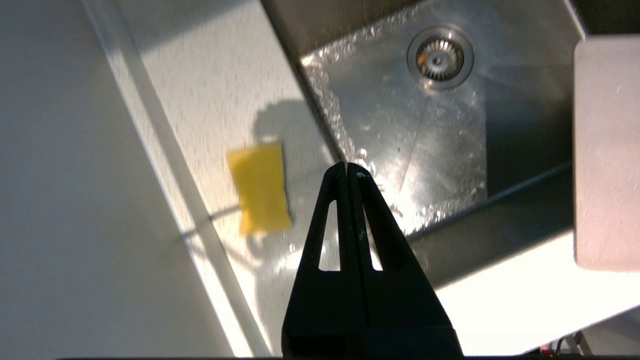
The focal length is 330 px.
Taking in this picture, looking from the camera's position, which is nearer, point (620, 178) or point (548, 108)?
point (620, 178)

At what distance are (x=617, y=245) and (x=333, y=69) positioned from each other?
46.9 cm

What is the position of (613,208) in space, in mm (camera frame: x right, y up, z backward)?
(305, -24, -335)

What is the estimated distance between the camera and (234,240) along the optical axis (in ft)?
1.179

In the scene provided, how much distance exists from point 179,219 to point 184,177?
48 millimetres

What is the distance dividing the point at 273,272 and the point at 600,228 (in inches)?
13.75

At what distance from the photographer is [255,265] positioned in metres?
0.358

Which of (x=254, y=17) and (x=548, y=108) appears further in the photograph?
(x=548, y=108)

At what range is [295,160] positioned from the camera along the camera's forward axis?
35.7cm

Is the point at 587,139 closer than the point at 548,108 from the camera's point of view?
Yes

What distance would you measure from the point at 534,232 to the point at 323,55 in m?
0.439

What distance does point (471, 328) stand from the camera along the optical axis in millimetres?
344

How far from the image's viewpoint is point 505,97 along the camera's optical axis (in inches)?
22.12

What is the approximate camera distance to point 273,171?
0.354 metres

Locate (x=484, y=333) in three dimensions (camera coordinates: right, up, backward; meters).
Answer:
(0.173, -0.159, -0.343)

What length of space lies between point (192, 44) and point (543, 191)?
0.540m

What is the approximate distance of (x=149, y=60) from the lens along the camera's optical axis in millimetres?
366

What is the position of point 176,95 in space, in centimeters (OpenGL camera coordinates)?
(-16.4, 10.2, -36.4)

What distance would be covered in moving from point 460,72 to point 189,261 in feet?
1.738

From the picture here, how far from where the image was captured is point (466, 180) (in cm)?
55.8

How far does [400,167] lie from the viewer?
56.9 centimetres
